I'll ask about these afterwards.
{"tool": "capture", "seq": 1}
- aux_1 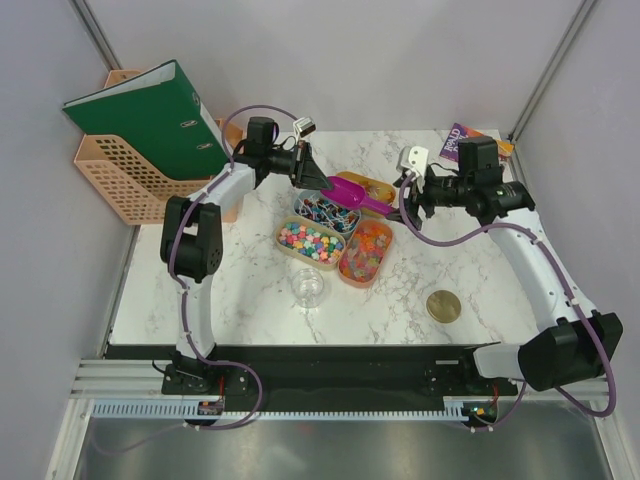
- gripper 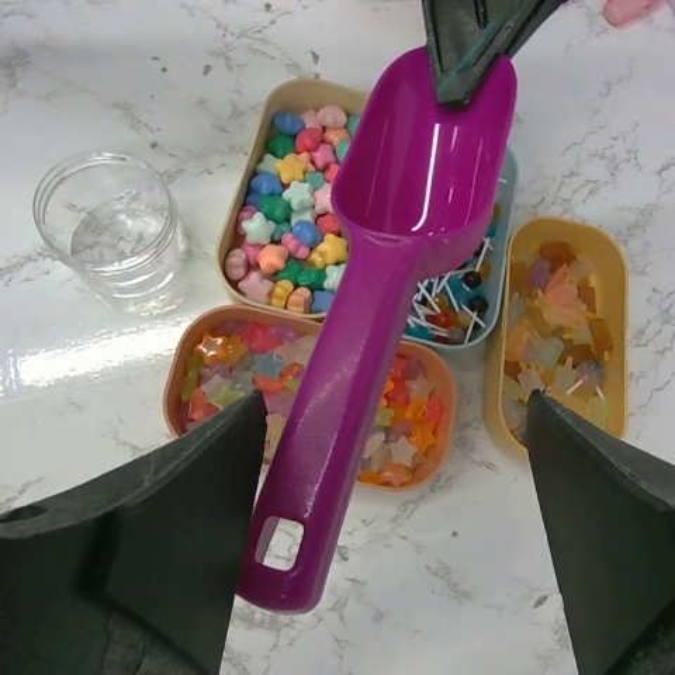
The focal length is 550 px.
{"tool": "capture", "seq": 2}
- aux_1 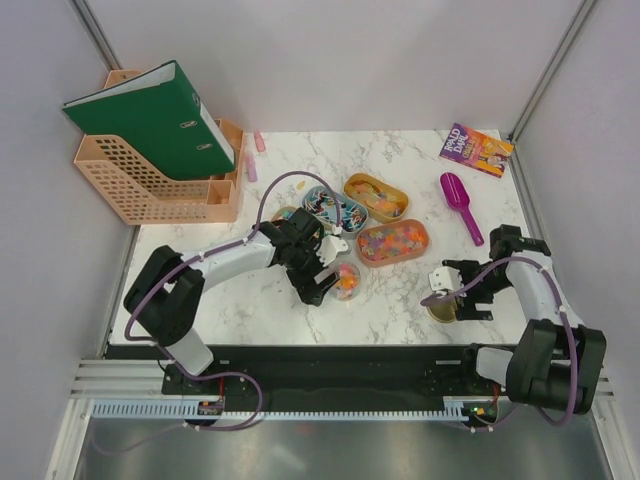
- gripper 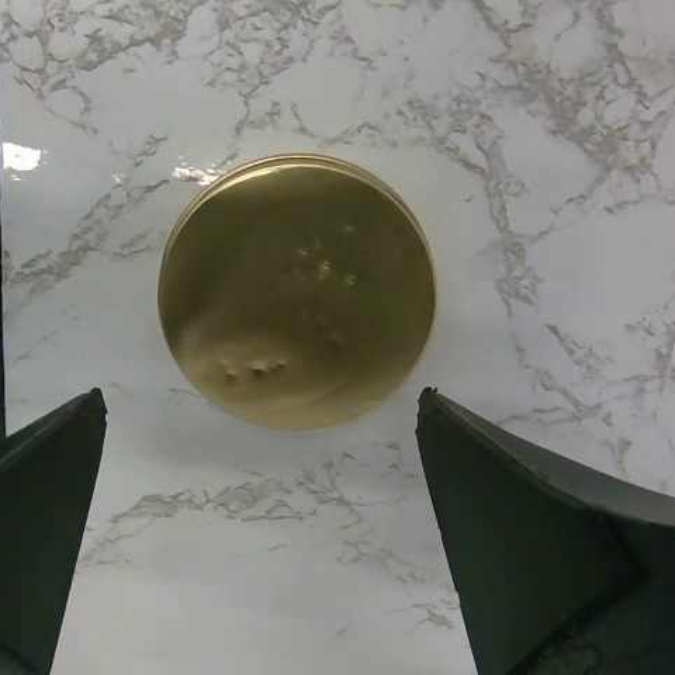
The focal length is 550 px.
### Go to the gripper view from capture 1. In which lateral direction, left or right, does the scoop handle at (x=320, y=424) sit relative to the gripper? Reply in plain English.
Left, judging by the image.

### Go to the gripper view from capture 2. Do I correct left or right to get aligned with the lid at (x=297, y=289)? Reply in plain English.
Confirmed: right.

